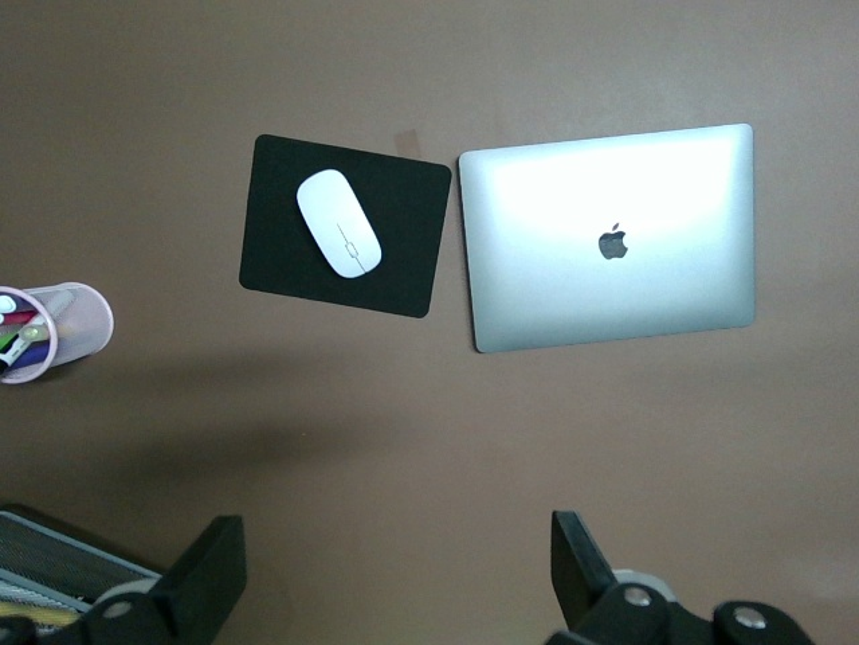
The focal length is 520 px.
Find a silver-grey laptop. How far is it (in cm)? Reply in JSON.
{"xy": [612, 238], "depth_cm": 54.2}
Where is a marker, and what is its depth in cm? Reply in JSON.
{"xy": [10, 303], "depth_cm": 44.5}
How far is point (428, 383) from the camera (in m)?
0.575
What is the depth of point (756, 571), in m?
0.609
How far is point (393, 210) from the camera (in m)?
0.544
